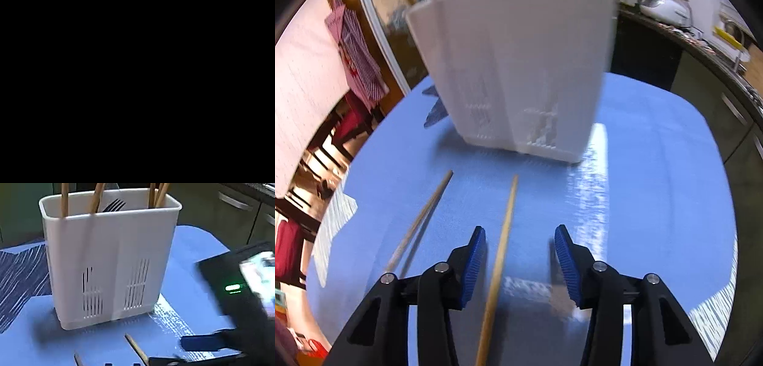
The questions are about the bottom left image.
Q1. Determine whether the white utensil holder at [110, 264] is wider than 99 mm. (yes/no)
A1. Yes

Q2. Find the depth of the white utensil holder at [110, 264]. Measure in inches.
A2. 11.3

